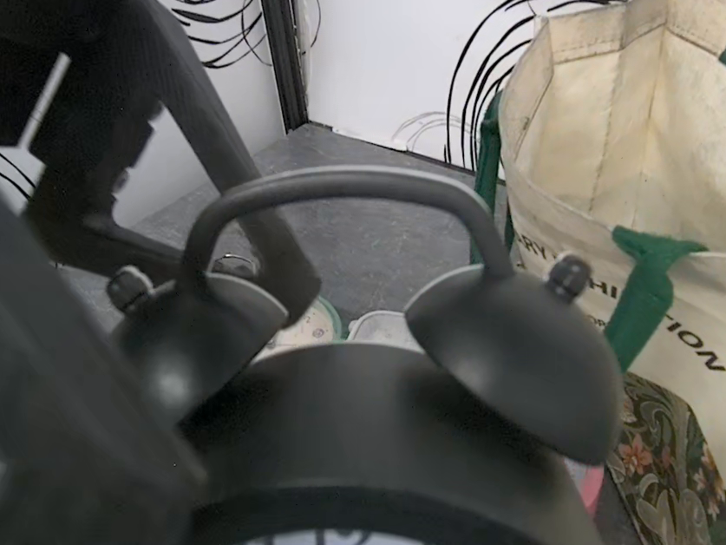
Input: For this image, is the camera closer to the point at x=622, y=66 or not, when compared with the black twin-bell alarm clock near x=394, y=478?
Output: no
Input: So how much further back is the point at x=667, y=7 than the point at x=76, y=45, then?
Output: 30.3 cm
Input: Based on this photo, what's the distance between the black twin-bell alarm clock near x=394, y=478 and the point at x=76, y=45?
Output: 11.8 cm
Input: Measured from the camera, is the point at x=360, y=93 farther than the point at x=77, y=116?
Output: yes
